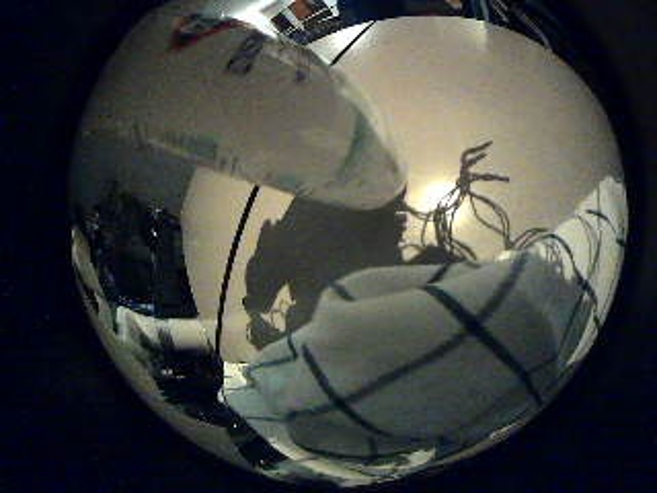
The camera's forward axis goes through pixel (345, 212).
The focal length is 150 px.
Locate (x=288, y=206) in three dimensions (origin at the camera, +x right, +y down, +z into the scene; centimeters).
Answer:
(-5.9, -0.2, 14.7)

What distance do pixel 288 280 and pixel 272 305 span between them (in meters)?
0.04

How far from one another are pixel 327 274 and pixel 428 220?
7.8cm

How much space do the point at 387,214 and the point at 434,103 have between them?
0.11 meters

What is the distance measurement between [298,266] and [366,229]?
0.07 m

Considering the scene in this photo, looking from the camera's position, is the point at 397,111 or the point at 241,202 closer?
the point at 397,111

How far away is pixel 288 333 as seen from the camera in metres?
0.10

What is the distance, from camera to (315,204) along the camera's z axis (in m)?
0.13

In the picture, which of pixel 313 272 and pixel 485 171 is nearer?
pixel 485 171

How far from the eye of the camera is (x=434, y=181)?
0.09 meters

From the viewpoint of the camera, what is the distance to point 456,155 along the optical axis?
8.9cm

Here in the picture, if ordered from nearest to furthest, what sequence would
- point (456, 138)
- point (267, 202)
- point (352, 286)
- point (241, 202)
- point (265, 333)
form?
point (352, 286)
point (456, 138)
point (265, 333)
point (267, 202)
point (241, 202)

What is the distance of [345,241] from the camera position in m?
0.11

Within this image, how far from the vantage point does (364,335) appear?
45mm

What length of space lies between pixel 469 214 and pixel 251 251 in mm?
205

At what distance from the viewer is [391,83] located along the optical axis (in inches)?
5.49

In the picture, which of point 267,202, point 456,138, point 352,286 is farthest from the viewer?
point 267,202

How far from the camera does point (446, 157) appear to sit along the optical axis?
0.304 ft

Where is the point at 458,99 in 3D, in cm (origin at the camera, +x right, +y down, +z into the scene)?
(9.9, -9.7, 9.8)

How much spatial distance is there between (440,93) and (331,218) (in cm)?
15.3

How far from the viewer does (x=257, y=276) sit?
140 mm

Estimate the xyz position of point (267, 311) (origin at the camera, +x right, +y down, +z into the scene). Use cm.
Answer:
(-7.7, 10.0, 12.1)

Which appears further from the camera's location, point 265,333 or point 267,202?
point 267,202
